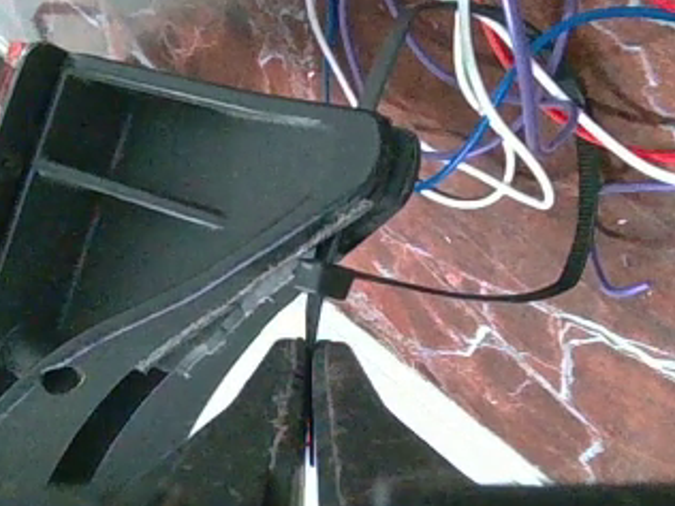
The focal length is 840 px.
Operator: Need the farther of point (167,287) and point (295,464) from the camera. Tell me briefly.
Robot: Looks like point (167,287).
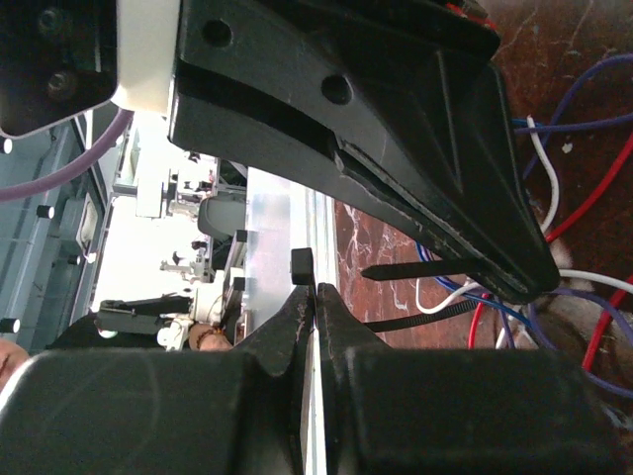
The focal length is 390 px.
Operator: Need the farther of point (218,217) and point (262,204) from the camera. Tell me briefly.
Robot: Looks like point (218,217).
